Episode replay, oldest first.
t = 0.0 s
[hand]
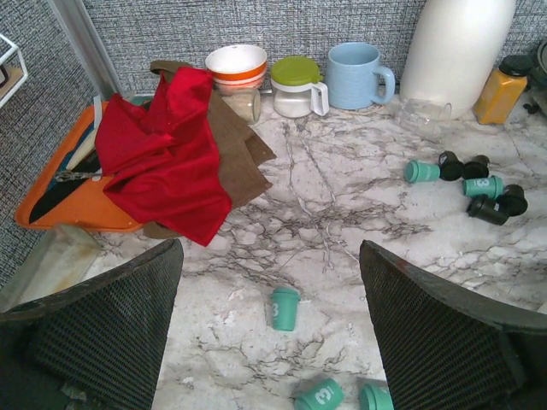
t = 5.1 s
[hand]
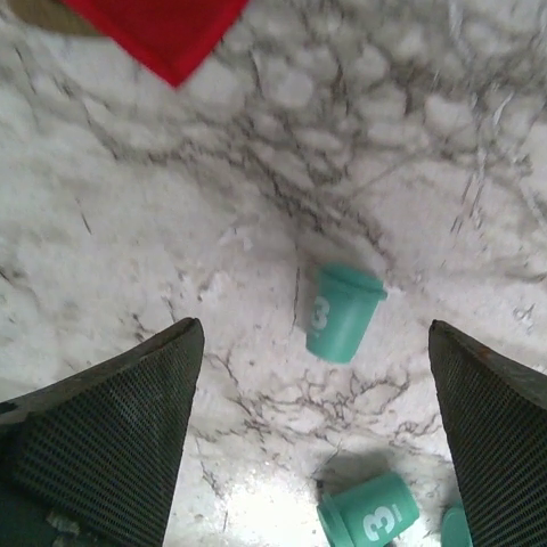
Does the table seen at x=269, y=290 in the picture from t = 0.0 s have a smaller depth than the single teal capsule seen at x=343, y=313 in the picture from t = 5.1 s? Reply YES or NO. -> NO
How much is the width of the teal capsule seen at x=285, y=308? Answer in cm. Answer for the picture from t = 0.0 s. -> 3.0 cm
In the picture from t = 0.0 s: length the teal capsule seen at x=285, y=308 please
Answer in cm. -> 4.7 cm
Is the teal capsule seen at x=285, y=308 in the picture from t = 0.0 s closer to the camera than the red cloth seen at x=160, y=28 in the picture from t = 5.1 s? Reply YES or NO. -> NO
